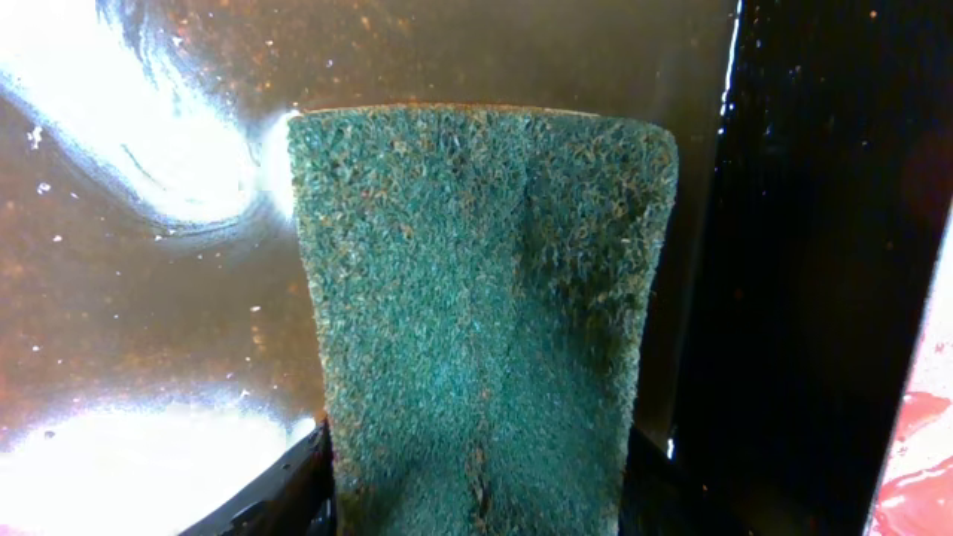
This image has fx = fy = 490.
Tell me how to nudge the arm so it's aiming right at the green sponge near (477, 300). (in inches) right: 0.0 in; up: 1.5 in
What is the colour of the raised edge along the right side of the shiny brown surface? The raised edge is black.
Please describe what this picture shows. A gripper holds a green scouring pad over a shiny, dark brown surface speckled with small bits of debris and bright reflections.
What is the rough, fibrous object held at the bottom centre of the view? A scouring pad.
